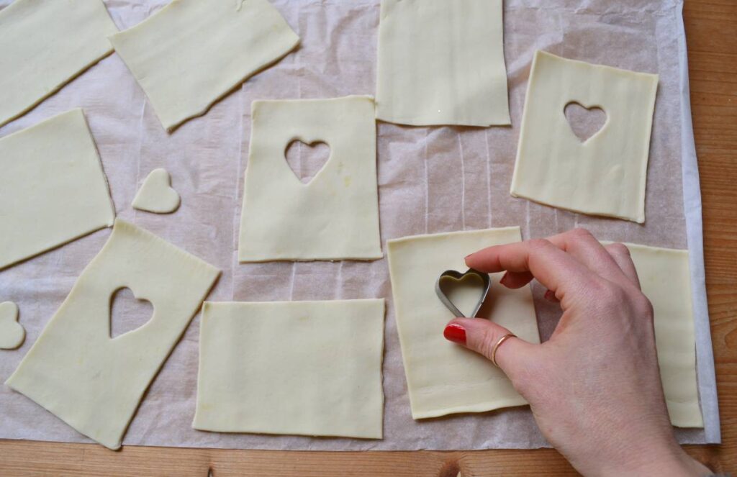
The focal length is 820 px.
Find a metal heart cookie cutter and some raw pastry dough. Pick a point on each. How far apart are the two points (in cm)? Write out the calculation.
Metal heart cookie cutter: at (458, 279), depth ≈ 43.6 cm
Raw pastry dough: at (123, 360), depth ≈ 43.2 cm
Offset across the image ≈ 18.1 cm
Depth offset = 43.6 - 43.2 = 0.4 cm
Straight-line distance = √(offset across the image² + depth offset²) = √(18.1² + 0.4²) = 18.1 cm
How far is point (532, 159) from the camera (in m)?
0.461
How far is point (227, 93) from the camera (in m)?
0.473
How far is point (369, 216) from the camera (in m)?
0.451
